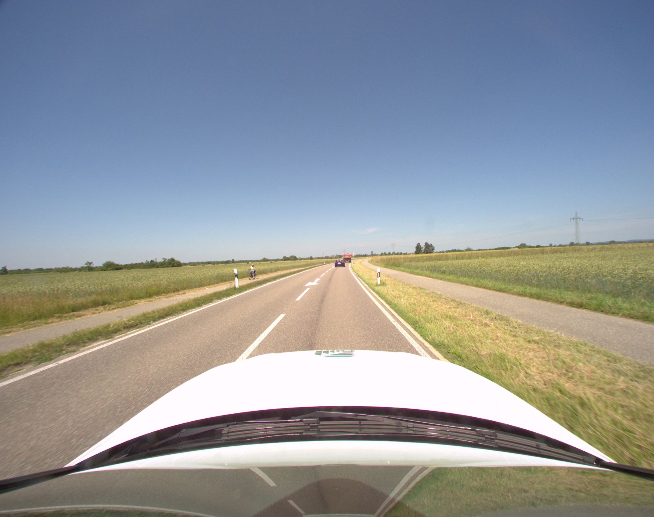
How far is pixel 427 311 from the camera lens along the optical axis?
20.9 feet

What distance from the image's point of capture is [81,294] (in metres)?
12.5

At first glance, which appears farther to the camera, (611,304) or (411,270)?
(411,270)

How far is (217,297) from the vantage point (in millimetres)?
9858

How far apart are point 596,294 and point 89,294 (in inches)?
833

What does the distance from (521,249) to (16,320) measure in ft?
182

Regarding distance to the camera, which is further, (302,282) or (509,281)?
(302,282)

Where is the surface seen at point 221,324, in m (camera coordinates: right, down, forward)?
(-2.56, 1.56, 5.70)

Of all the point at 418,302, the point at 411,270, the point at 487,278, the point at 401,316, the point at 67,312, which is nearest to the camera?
the point at 401,316

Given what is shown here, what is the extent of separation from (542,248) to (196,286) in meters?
49.7

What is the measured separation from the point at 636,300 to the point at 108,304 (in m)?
20.4

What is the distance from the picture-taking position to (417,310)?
21.1 ft

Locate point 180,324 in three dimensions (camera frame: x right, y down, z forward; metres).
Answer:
(-3.58, 1.58, 5.80)

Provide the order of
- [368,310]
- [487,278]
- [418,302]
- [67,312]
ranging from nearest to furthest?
[368,310], [418,302], [67,312], [487,278]

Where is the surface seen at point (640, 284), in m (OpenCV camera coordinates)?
(9.43, 0.83, 7.47)

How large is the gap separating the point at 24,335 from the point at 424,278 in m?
19.6

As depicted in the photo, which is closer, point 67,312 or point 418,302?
point 418,302

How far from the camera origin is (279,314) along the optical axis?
6700 mm

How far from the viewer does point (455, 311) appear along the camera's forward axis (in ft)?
21.9

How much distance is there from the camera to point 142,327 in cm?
578

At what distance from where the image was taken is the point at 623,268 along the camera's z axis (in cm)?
988

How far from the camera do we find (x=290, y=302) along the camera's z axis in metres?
8.64

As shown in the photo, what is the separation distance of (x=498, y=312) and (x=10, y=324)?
16.0 meters
